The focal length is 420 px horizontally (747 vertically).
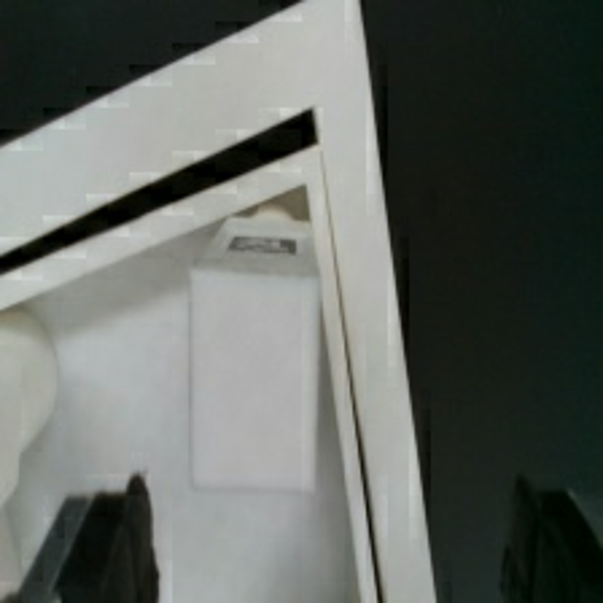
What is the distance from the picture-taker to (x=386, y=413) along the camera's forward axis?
0.554 feet

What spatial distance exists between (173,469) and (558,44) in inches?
7.88

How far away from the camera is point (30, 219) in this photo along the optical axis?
15.6cm

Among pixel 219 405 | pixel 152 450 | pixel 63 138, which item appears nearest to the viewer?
pixel 219 405

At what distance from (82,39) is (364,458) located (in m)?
0.151

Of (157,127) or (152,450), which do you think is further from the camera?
(152,450)

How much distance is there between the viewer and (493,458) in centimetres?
20.3

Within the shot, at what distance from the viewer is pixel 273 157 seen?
0.576 ft

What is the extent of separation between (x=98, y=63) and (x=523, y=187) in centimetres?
18.5

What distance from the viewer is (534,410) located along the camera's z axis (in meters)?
0.201

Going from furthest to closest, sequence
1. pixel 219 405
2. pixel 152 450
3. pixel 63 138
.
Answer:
pixel 152 450
pixel 63 138
pixel 219 405

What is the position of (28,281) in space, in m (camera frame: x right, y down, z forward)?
(-0.104, -0.003, 0.160)

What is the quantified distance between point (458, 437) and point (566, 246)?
0.068m

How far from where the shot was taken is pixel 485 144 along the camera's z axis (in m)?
0.186

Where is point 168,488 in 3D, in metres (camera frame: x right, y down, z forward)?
(-0.064, 0.050, 0.198)

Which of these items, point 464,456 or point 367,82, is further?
point 464,456

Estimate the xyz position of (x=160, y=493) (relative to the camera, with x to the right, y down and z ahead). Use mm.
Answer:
(-68, 52, 198)

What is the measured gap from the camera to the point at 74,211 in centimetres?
15.7

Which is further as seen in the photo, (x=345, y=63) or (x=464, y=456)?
(x=464, y=456)

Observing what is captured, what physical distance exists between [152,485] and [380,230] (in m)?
0.124

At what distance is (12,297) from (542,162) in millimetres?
219

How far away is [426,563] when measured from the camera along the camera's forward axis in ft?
0.577

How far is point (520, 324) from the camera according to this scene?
19.6 cm
